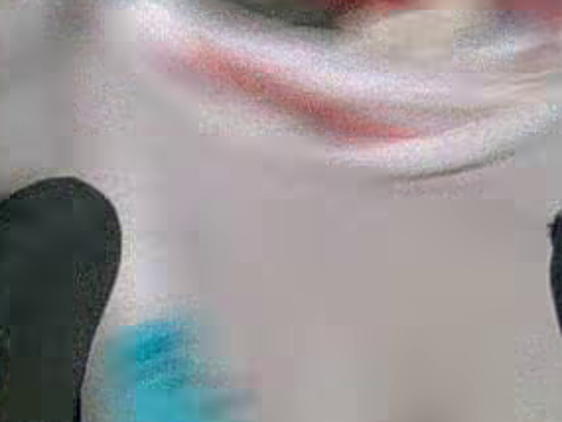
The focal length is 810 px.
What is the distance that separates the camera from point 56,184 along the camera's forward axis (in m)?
0.096

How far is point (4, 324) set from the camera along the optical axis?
69 mm

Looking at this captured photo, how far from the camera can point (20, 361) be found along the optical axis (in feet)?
0.232

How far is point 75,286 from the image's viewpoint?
3.40 inches

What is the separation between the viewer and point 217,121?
32.9cm
